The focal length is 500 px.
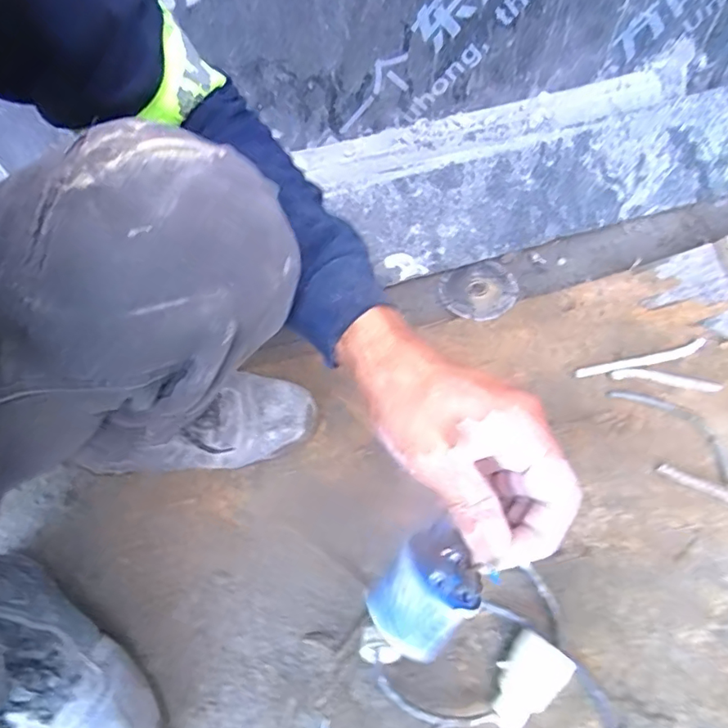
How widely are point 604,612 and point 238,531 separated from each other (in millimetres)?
393

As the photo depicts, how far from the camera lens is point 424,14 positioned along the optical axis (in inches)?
22.85

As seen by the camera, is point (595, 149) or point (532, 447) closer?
point (532, 447)

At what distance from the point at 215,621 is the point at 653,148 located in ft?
2.773

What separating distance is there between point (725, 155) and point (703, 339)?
12.67 inches

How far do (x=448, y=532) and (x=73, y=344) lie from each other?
8.15 inches

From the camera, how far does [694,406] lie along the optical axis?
1.961 feet

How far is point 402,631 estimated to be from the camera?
0.815 ft

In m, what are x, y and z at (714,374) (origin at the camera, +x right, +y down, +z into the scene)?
(0.434, 0.013, 0.618)

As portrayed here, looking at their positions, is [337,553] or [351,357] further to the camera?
[337,553]

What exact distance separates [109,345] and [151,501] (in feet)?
1.412

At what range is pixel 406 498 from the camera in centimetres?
57.0

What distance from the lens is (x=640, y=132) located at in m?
0.711

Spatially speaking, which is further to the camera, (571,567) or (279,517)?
(279,517)

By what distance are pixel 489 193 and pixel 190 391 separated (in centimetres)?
57.8

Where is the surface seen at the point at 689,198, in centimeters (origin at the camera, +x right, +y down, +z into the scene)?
(49.7, -25.2, 76.2)

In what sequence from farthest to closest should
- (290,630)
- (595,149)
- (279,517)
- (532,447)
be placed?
(595,149)
(279,517)
(290,630)
(532,447)

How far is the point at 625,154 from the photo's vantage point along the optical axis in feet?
2.355

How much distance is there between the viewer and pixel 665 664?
466 mm

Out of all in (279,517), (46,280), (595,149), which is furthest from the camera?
(595,149)

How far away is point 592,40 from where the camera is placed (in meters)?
0.692

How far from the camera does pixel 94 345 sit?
224 mm

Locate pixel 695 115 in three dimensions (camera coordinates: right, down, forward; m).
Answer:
(0.476, -0.356, 0.717)
